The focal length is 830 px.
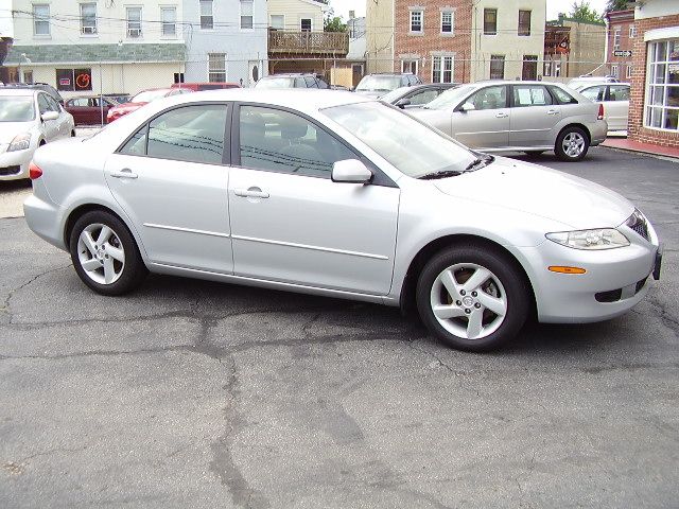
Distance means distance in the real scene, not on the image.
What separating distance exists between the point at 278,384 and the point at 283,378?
0.10 metres

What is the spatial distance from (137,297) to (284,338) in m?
1.50

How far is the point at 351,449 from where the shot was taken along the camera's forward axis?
3764 mm

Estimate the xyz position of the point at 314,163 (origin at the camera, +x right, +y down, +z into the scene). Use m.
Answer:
(-0.16, -0.58, 5.32)

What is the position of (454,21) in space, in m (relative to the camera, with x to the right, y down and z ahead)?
(6.73, -13.61, 48.38)

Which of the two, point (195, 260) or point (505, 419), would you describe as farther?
point (195, 260)

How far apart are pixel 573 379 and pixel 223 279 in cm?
242

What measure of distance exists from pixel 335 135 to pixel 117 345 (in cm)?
190

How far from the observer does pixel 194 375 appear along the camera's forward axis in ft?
15.2

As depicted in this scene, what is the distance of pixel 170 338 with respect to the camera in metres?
5.27

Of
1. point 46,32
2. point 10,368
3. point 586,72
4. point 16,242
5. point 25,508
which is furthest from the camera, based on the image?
point 586,72

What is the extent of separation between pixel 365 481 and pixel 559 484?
80 cm

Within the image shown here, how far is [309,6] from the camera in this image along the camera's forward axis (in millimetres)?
48156

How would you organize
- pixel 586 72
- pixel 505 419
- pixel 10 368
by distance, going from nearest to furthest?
1. pixel 505 419
2. pixel 10 368
3. pixel 586 72

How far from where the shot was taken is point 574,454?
3680 millimetres

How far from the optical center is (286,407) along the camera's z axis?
13.8 feet

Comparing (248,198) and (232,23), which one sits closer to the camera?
(248,198)

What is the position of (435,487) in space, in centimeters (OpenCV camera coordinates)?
(40, 96, 342)

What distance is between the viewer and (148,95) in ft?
83.9

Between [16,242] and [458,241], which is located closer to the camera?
[458,241]

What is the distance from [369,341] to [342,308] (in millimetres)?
728

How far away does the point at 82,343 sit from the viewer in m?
5.21

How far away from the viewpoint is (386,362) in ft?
15.9
